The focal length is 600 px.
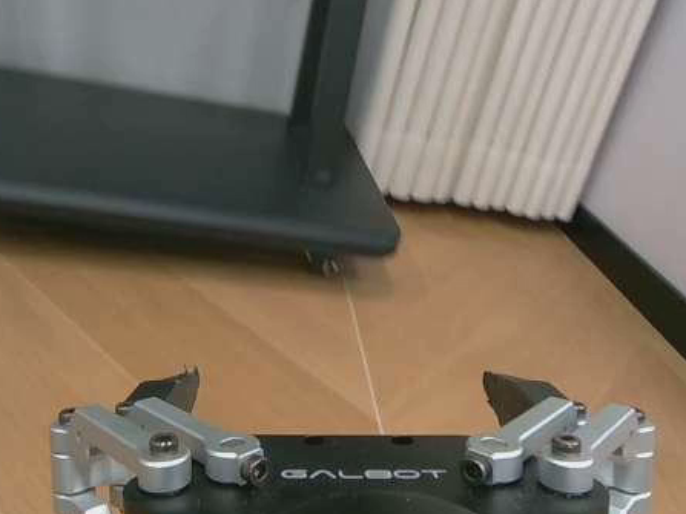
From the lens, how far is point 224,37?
89.4 cm

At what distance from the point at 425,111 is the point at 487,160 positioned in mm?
124

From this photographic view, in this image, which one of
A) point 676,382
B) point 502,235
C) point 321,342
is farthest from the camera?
point 502,235

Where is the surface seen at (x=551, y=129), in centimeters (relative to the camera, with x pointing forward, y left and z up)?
(88.2, -30.2, 18.5)

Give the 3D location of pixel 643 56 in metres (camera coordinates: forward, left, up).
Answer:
(0.840, -0.414, 0.278)

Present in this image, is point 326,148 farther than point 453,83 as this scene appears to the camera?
No

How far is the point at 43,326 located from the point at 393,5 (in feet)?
1.856

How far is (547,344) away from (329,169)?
30.6 centimetres

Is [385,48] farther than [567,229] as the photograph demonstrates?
No

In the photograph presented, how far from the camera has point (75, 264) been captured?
1.880 feet

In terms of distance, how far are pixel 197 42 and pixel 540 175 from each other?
55.5 centimetres

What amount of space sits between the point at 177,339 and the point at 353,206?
0.230 meters

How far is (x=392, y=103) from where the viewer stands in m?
0.835

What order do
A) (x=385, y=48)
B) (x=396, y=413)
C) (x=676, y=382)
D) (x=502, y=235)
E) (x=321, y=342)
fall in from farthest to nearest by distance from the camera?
(x=502, y=235)
(x=385, y=48)
(x=676, y=382)
(x=321, y=342)
(x=396, y=413)

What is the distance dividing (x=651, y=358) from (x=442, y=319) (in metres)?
0.243

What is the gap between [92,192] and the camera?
52.9cm

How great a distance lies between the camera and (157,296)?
0.562m

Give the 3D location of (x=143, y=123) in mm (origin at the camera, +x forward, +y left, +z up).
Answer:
(689, 234, 156)

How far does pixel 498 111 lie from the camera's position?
86.2cm

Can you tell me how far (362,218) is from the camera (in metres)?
0.616

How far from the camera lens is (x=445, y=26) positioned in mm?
798

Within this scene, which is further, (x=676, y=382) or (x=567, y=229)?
(x=567, y=229)

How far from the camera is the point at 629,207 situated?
84.1cm
